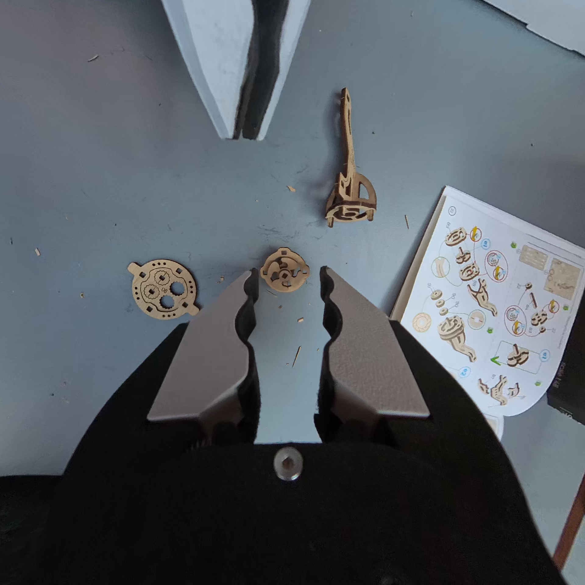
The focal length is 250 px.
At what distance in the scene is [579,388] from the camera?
0.647 feet

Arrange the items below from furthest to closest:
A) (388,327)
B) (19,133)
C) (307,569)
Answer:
(19,133) > (388,327) > (307,569)

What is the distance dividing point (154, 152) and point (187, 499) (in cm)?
17.7

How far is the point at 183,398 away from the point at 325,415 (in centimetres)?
16.0

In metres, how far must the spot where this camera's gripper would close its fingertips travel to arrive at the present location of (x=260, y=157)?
0.077

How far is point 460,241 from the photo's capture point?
0.179 metres

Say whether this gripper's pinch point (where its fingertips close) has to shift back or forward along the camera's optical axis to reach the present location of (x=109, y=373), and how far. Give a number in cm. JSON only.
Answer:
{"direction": "forward", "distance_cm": 2.4}

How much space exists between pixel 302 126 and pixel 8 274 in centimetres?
21.1

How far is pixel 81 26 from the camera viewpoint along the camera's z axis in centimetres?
13.5

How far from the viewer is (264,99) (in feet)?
0.258

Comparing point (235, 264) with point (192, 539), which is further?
point (235, 264)

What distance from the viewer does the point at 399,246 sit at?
0.181 meters

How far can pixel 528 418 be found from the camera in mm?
226

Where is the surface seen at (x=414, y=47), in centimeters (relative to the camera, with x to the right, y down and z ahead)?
(7.7, -15.4, 15.5)

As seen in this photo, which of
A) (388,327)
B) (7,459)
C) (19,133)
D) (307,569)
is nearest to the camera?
(307,569)

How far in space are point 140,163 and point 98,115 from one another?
0.032 metres

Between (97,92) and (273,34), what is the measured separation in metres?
0.136

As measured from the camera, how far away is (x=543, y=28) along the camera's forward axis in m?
0.156

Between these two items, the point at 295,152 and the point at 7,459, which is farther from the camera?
the point at 7,459

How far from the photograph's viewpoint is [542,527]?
0.846ft

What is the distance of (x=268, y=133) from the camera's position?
156 millimetres

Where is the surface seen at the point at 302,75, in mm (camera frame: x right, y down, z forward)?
(6, -134, 152)

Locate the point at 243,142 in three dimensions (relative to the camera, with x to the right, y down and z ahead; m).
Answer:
(-0.031, -0.095, 0.156)

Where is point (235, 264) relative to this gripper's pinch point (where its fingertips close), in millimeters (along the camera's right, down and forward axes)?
(-38, -7, 18)

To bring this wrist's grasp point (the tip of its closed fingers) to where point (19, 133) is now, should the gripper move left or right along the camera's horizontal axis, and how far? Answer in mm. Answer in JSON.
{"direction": "left", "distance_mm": 156}

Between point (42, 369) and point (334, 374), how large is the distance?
0.698ft
